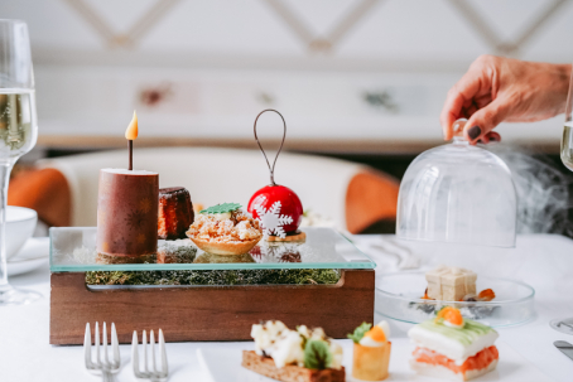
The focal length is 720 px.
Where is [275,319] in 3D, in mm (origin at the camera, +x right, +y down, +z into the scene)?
(-10, 125, 704)

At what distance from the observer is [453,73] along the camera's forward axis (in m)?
2.69

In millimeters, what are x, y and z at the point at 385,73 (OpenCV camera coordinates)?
(370, -439, 2676)

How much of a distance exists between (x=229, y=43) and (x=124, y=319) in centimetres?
203

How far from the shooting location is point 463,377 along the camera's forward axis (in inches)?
21.7

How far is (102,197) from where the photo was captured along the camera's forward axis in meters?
0.73

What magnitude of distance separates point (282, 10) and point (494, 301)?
2045 millimetres

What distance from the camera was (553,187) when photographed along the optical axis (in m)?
3.00

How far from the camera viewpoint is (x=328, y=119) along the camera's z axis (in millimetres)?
2666

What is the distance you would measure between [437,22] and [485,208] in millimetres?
1955

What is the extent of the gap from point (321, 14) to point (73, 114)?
964 millimetres

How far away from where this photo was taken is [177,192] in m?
0.80

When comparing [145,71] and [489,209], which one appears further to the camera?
[145,71]

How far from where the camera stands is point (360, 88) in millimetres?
2672

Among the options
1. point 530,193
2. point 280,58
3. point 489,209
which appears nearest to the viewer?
point 489,209

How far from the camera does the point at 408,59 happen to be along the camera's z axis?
2.68m

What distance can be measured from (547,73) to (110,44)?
73.9 inches

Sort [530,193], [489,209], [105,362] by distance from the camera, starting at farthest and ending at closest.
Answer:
[530,193] → [489,209] → [105,362]

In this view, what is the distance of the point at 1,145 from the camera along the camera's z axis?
80 cm

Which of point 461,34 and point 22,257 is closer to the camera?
point 22,257

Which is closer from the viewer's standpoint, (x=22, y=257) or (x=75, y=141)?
(x=22, y=257)

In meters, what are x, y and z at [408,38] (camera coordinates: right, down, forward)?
(0.46, -0.57, 2.69)

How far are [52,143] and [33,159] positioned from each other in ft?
0.35
